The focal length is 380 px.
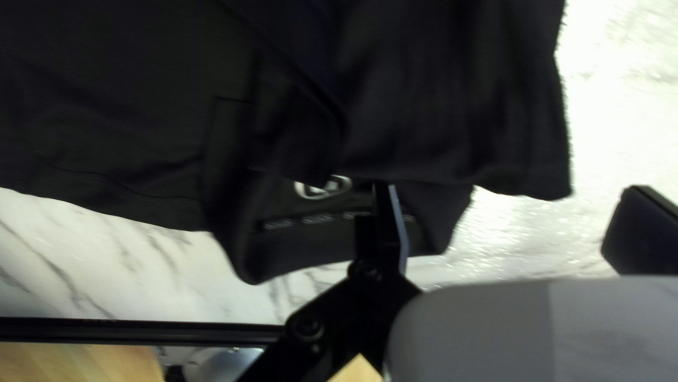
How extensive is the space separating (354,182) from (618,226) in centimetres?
16.3

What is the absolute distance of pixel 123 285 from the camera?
353 millimetres

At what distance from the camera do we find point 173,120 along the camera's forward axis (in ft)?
0.808

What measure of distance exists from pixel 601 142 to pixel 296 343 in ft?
0.870

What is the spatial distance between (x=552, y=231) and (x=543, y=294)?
270mm

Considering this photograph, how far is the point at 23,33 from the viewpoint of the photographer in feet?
0.717

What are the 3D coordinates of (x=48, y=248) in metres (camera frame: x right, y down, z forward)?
(-0.249, 0.041, 0.325)

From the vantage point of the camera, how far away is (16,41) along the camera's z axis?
0.221 meters

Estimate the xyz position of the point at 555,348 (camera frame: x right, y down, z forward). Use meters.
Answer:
(0.036, 0.025, 0.064)

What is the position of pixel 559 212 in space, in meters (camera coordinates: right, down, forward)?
(0.170, 0.009, 0.297)

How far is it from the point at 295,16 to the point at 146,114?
0.117 meters

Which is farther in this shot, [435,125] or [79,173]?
[79,173]

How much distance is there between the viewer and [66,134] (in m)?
0.257

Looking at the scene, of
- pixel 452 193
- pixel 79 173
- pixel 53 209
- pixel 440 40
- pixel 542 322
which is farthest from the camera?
pixel 53 209

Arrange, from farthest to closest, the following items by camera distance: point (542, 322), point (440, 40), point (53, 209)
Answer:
point (53, 209) > point (440, 40) > point (542, 322)

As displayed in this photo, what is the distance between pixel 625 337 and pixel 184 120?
24.6cm

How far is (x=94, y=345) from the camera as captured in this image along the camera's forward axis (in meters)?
0.422

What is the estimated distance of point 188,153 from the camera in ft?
0.852

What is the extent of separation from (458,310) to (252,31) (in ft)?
0.638

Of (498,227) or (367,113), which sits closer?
(367,113)

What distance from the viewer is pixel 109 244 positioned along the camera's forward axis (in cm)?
32.1

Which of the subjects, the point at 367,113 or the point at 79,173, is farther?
the point at 79,173

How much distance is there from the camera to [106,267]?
33.8 cm
